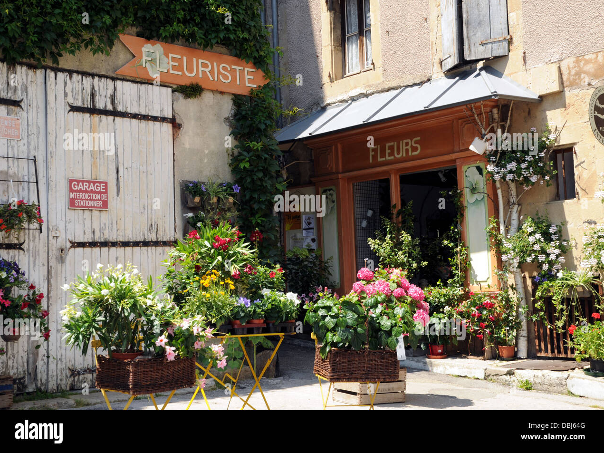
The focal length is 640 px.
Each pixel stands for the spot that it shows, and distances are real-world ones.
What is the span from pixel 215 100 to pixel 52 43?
240cm

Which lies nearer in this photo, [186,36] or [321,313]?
[321,313]

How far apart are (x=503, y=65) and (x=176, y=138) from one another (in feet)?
15.4

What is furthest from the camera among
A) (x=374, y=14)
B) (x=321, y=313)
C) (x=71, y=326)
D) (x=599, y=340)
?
(x=374, y=14)

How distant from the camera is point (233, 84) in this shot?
30.4ft

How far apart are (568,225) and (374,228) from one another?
3751 millimetres

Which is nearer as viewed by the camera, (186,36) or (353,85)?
(186,36)

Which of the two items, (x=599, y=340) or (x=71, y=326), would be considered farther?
(x=599, y=340)

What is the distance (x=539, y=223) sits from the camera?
8511mm

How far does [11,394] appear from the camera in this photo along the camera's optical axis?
6.55 m

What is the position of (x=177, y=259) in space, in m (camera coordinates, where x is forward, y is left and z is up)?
(7.56, 1.47, -0.39)

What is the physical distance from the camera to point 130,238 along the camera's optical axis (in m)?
8.16

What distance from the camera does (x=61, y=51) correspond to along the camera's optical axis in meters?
7.61

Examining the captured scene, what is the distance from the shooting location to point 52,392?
7287mm

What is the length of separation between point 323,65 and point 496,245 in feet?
15.9

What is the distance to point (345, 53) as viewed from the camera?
1170 centimetres

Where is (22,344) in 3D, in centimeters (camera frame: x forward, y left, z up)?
(710, 309, -131)

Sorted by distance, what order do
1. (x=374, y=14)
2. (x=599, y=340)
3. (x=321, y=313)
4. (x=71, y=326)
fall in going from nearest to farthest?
(x=71, y=326)
(x=321, y=313)
(x=599, y=340)
(x=374, y=14)

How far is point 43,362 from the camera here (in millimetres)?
7268

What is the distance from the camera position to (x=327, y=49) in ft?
38.0

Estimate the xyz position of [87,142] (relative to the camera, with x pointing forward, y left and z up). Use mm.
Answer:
(7839, 2618, 1022)

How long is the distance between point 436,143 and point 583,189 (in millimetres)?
2294

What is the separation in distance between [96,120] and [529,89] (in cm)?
571
